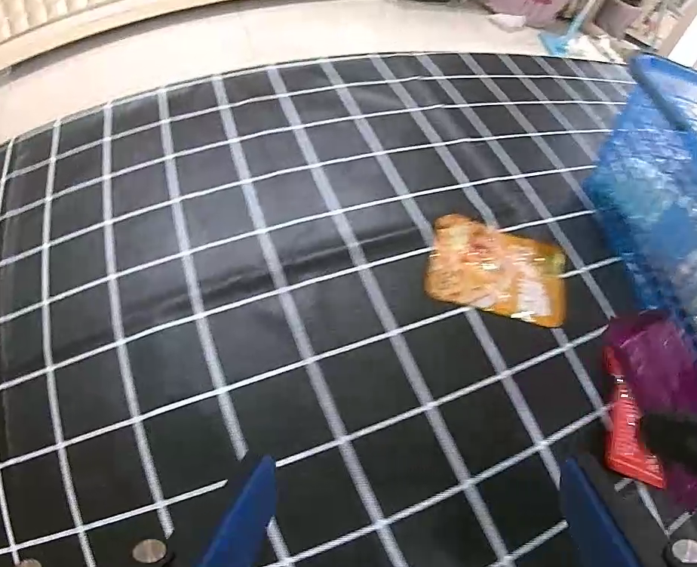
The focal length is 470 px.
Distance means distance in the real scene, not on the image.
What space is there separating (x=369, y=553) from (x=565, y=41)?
178.9 cm

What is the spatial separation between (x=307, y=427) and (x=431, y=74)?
0.352m

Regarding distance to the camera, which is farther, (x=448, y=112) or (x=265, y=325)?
(x=448, y=112)

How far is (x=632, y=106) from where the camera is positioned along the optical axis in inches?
10.52

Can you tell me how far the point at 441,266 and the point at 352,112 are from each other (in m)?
0.167

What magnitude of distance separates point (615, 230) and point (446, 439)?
21.7cm

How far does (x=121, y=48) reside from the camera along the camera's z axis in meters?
1.171

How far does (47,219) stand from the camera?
0.288 meters

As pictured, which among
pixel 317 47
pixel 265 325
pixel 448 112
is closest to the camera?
pixel 265 325

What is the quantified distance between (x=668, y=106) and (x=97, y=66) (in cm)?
142.0

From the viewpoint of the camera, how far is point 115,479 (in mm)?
205

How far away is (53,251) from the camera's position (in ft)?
0.900

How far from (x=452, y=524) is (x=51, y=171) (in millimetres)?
382

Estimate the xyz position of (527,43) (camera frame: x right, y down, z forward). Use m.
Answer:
(0.608, -0.891, 1.424)

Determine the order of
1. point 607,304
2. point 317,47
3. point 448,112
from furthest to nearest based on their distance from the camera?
point 317,47 → point 448,112 → point 607,304

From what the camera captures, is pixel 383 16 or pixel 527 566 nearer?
pixel 527 566

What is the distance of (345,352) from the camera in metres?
0.255

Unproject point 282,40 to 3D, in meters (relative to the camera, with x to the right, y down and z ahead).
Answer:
(-0.215, -0.716, 1.224)

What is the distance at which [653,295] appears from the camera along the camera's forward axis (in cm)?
27.9

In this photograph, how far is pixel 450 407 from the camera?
243mm

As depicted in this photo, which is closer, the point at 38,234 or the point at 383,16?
the point at 38,234

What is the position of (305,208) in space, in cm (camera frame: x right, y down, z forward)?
(-2.9, -5.1, 30.9)

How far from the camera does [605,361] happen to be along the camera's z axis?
0.266m
